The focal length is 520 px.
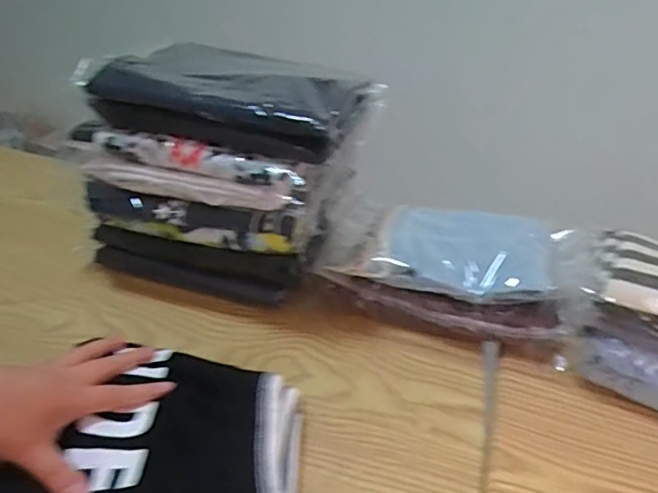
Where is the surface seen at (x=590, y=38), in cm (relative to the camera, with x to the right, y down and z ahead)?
(92.7, -73.6, 184.6)

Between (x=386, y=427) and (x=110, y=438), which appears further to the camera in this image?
(x=386, y=427)

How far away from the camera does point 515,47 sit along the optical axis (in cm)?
179.6

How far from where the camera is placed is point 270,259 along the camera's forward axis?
1.769 ft

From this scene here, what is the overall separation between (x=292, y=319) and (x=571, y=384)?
0.28 m

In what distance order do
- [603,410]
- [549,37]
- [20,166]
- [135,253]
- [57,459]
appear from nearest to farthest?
[57,459], [603,410], [135,253], [20,166], [549,37]

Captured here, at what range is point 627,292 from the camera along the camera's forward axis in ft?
1.52

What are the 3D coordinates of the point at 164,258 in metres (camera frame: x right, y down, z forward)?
(-0.183, 0.013, 0.580)

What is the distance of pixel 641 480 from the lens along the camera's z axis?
432mm

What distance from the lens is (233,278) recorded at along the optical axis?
1.867 ft

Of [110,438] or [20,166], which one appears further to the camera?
[20,166]

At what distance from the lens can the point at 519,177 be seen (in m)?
2.09

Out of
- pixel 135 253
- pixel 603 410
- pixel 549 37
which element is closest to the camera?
pixel 603 410

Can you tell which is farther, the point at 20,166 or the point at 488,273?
the point at 20,166

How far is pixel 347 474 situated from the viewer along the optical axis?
416 mm

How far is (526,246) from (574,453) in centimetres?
20.8

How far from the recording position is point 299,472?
40.4cm

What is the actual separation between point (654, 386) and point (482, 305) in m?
0.17

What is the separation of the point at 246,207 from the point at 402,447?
0.26m

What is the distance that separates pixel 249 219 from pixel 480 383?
27.8 cm

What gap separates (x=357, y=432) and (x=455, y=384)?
0.12 metres

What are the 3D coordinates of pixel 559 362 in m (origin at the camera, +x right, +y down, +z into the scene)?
(0.228, 0.115, 0.517)

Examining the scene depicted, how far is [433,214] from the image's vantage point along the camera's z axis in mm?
636
